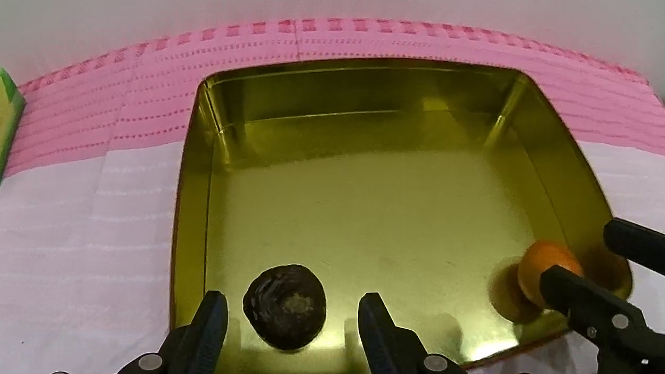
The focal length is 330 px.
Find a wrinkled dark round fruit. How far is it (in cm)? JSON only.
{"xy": [284, 301], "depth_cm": 13.5}
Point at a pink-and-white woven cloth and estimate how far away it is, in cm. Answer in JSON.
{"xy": [45, 277], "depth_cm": 17.2}
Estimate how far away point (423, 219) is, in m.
0.180
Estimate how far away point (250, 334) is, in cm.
15.4
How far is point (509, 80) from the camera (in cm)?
18.2
